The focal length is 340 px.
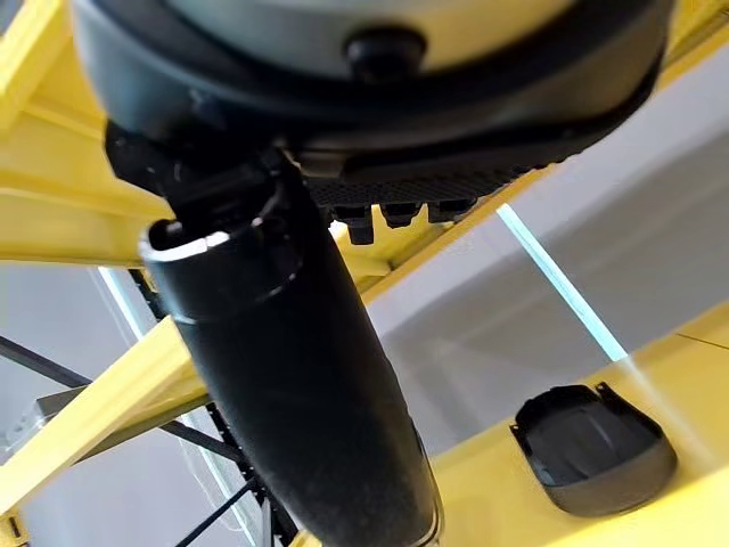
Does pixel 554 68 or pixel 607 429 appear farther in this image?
pixel 607 429

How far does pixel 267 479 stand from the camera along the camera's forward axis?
7.0 centimetres

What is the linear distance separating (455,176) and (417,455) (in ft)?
0.21

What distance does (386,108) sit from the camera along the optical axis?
50 mm

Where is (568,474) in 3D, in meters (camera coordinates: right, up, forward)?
(0.217, -0.202, 0.368)

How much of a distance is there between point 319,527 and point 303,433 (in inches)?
1.06

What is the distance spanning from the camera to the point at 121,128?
5.4 centimetres

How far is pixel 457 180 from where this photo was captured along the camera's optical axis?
0.07 metres

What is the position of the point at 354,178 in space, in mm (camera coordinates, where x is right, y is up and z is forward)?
(-2, 20, 63)

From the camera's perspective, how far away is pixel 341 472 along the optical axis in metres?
0.07

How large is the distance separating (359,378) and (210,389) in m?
0.03

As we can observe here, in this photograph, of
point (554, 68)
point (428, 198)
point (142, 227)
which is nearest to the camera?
point (554, 68)

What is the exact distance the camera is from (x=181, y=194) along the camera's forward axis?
56 mm

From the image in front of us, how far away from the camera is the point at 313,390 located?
2.50 inches

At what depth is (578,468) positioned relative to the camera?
0.37 m

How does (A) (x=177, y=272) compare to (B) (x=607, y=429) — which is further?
(B) (x=607, y=429)

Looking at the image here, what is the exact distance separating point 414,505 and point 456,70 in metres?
0.09

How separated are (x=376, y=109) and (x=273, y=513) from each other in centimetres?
88.8

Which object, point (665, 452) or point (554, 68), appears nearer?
point (554, 68)

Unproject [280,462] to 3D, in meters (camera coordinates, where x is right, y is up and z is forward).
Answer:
(-0.016, -0.035, 0.068)

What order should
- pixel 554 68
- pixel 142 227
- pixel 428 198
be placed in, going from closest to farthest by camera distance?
1. pixel 554 68
2. pixel 428 198
3. pixel 142 227

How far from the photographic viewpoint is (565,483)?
1.167 ft

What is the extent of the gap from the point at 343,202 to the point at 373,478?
59 millimetres
